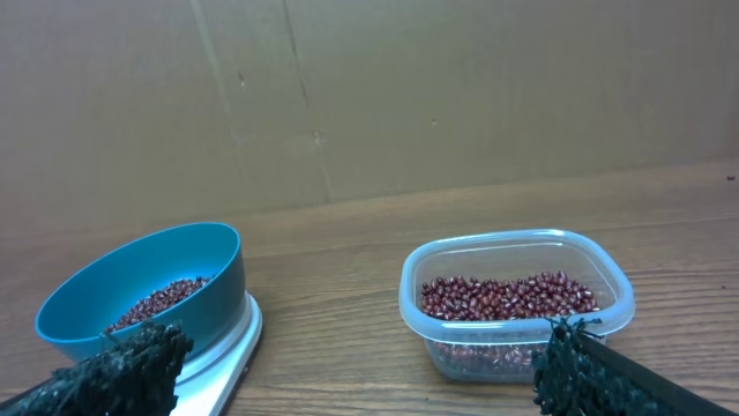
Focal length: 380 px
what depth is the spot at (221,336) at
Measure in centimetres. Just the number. 32.5
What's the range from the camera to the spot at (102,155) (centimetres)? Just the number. 68.3
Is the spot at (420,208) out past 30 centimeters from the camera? Yes
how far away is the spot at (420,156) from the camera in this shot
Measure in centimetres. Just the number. 60.8
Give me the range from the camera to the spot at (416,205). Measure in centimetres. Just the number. 59.2
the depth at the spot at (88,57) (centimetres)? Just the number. 61.1
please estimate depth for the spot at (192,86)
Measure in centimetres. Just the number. 60.8
